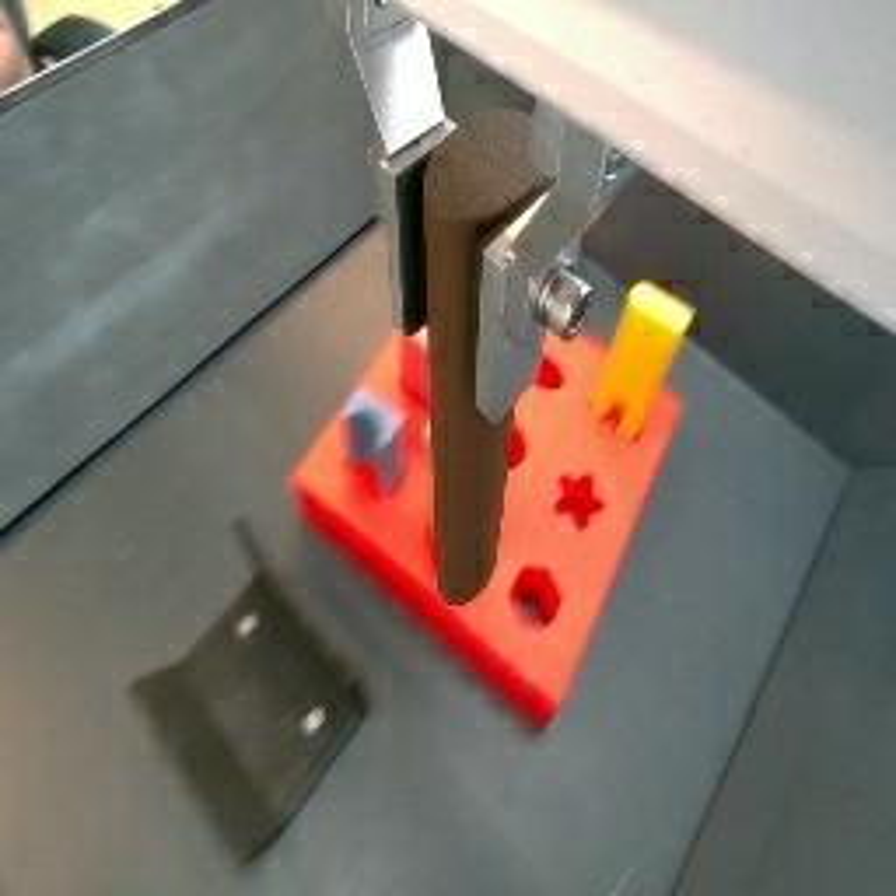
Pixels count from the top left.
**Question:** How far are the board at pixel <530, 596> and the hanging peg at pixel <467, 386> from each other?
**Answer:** 28.9 cm

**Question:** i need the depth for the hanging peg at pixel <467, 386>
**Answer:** 15.5 cm

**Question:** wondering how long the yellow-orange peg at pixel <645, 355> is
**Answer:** 9.9 cm

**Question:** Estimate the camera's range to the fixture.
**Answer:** 39.5 cm

